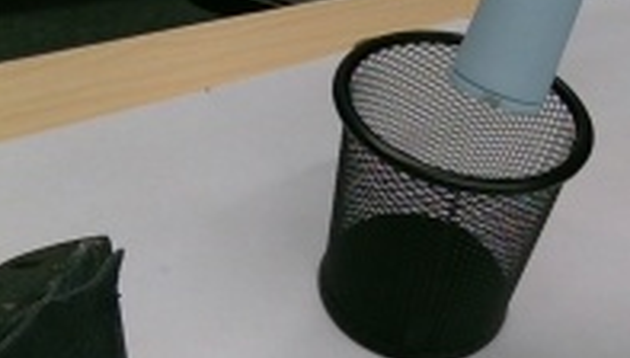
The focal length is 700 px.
Looking at point 135,231 and point 359,202, the camera sits closer to point 359,202.
The distance separating point 516,276 and point 171,238 is roughly 0.151 metres.
The depth of point 270,209 minus the depth of point 516,276 comes out to 0.077 metres.
Point 142,231 appears at a camera distance of 0.316 metres.
Point 171,238 is at a depth of 0.314 metres.
From the lens, point 570,71 is about 0.462 metres away.
